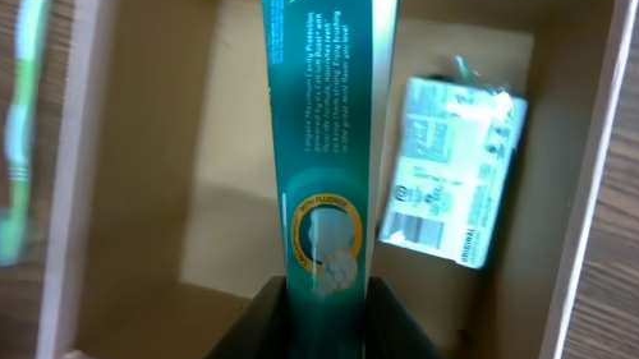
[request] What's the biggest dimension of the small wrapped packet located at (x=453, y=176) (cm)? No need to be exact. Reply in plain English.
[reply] I make the small wrapped packet located at (x=453, y=176) about 8 cm.
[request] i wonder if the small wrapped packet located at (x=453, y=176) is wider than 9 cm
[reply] no
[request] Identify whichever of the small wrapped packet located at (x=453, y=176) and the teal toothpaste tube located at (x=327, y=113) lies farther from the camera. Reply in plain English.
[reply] The small wrapped packet, I'd say.
